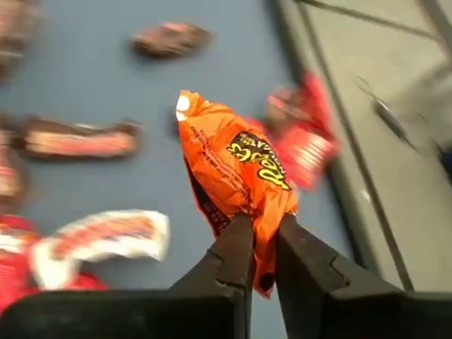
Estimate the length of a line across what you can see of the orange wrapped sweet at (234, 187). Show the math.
Actual size ≈ 3.4 cm
Opposite edges: (199, 208), (280, 162)
Size in the image = √((280 - 199)² + (208 - 162)²) = 93 px
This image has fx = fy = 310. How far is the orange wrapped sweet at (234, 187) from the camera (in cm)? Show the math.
Depth = focal length × actual size / size in the image = 310 × 3.4 / 93 = 11.3 cm
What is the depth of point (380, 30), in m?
2.46
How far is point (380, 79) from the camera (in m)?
2.17
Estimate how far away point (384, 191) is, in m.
1.74
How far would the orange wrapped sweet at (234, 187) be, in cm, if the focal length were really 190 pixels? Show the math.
Depth = focal length × actual size / size in the image = 190 × 3.4 / 93 = 6.9 cm
